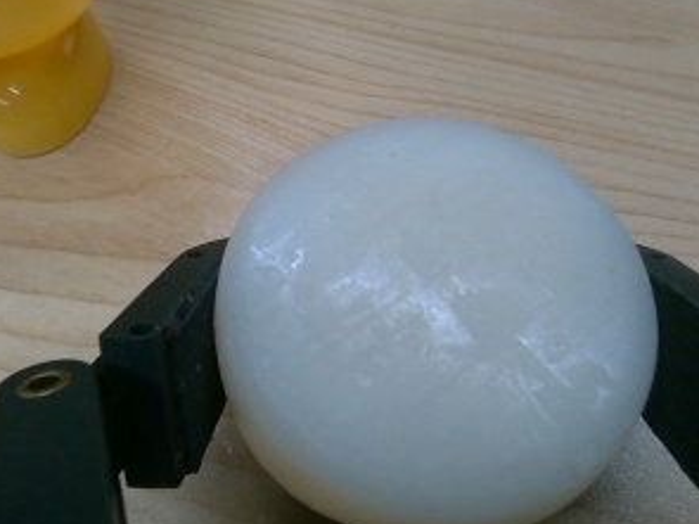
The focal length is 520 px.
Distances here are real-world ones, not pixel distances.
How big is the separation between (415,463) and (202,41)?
0.456 feet

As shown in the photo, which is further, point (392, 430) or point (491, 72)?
point (491, 72)

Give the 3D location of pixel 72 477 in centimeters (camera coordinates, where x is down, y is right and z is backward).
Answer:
(2.1, -2.7, -5.1)

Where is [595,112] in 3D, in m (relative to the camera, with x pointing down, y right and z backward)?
(-0.041, 0.067, -0.136)

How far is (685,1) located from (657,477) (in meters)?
0.15

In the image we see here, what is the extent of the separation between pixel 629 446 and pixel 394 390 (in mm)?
62

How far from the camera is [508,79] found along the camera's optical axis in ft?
0.47

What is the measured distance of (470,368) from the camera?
0.206 feet

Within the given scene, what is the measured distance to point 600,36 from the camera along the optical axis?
0.15 m

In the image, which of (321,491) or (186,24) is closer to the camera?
(321,491)

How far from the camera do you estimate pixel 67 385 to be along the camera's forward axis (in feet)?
0.21

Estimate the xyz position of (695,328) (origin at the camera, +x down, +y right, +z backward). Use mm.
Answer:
(9, 49, -70)

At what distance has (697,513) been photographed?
9.0cm

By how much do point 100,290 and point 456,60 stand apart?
112 millimetres

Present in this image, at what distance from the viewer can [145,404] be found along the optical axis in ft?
0.22

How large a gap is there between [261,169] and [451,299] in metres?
0.08

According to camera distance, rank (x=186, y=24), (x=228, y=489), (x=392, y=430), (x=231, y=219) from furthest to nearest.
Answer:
(x=186, y=24) → (x=231, y=219) → (x=228, y=489) → (x=392, y=430)

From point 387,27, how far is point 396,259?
0.11 meters

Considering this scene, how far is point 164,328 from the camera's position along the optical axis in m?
0.07

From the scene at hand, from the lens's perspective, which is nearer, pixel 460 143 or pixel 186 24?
pixel 460 143

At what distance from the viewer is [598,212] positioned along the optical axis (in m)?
0.07

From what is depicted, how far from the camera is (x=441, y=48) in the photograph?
149 millimetres

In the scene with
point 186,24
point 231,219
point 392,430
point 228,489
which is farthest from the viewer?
point 186,24
